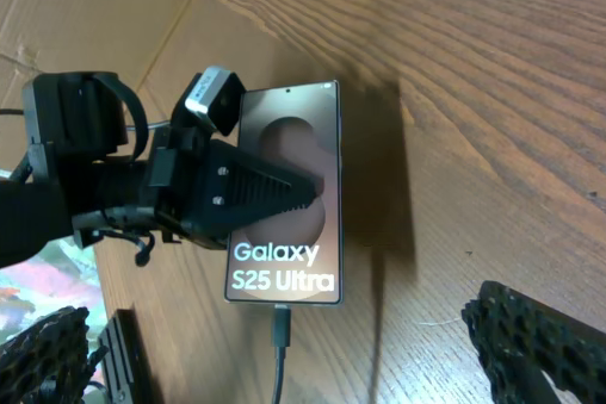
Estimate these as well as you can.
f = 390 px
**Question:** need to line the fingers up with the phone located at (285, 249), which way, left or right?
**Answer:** right

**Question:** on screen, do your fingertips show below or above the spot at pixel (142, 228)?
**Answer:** below

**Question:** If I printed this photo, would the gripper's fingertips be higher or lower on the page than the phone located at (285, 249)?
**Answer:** lower

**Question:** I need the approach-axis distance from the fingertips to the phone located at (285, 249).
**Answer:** approximately 14.1 cm

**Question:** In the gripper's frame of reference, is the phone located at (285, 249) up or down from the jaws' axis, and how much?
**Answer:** down: 7.1 cm

